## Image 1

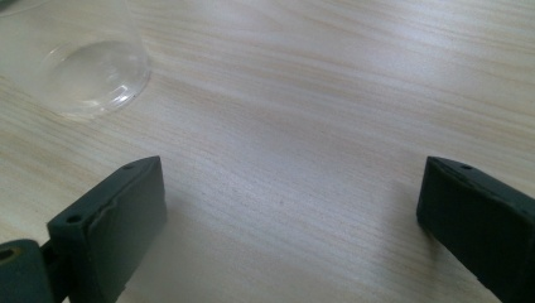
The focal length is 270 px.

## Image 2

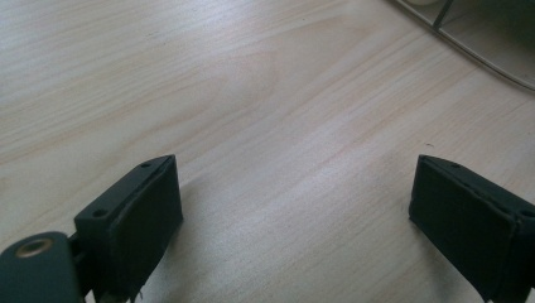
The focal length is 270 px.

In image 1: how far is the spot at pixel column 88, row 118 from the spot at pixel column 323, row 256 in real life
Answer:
It comes to 11 cm.
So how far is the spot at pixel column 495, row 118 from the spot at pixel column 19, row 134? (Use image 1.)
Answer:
Somewhere around 21 cm.
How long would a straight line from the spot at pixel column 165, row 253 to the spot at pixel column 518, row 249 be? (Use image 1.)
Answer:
Straight line: 10 cm.
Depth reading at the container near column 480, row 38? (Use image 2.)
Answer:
About 14 cm from the camera.
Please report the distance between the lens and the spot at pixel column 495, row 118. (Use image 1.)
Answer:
The depth is 12 cm.
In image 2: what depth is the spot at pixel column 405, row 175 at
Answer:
It's roughly 11 cm from the lens.
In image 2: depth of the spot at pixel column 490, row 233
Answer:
About 6 cm from the camera.
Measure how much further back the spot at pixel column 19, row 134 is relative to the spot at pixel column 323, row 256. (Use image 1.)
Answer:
The gap is 2 cm.
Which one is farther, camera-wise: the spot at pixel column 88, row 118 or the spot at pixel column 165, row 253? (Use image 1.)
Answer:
The spot at pixel column 88, row 118 is the more distant one.
